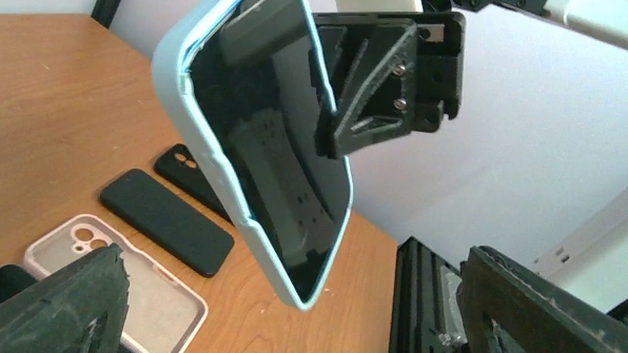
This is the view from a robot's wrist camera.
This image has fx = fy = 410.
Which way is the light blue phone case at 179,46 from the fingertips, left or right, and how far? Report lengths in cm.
3.0 to the left
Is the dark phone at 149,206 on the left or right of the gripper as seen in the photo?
left
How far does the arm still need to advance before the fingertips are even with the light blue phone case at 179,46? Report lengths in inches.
1.4
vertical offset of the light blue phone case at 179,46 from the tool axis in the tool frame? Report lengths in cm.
4.4 up
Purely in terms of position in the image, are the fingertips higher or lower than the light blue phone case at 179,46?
lower
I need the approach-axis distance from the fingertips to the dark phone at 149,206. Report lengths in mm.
293
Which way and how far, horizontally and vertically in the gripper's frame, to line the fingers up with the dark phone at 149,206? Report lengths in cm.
15.5 to the left and 19.7 down
